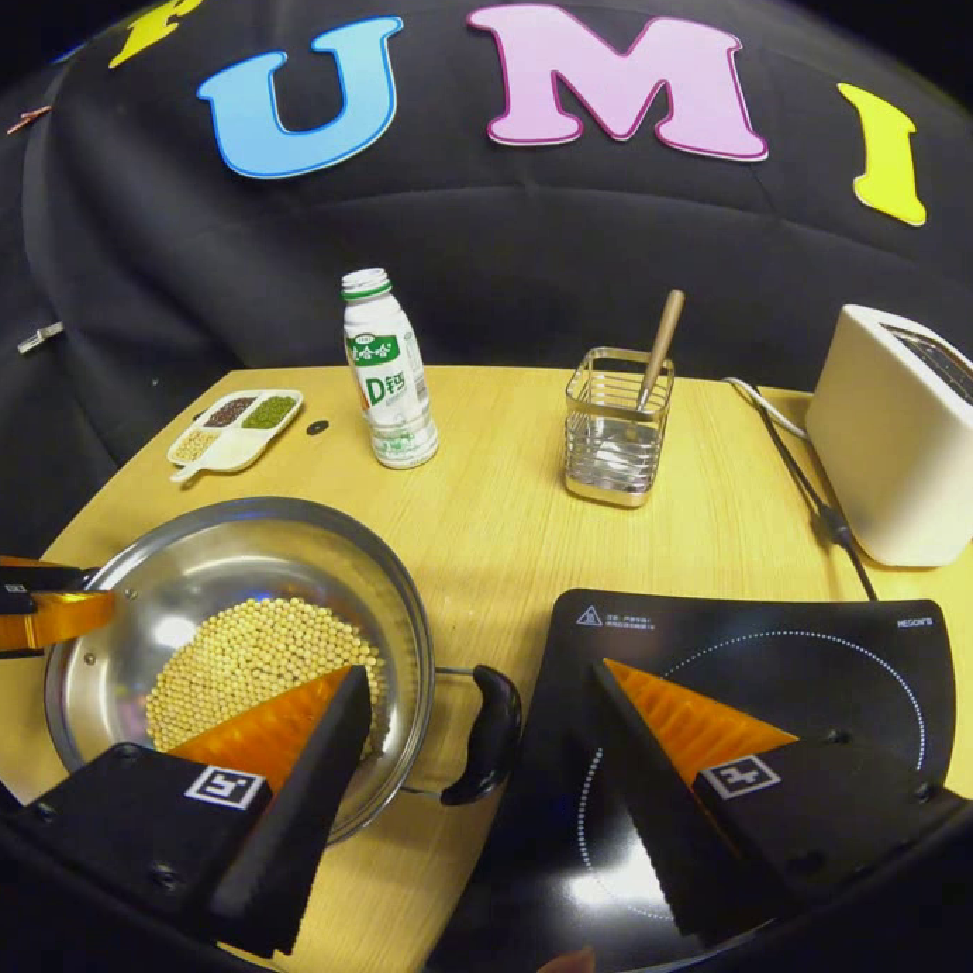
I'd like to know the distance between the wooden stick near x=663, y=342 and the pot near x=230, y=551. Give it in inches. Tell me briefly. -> The distance is about 15.2 inches.
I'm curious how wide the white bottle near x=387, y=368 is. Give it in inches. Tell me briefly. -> Just about 2.4 inches.
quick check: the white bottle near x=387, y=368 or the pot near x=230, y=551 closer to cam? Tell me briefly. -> The pot is the nearer one.
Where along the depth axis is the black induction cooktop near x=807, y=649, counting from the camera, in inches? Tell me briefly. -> It's roughly 7.2 inches from the lens.
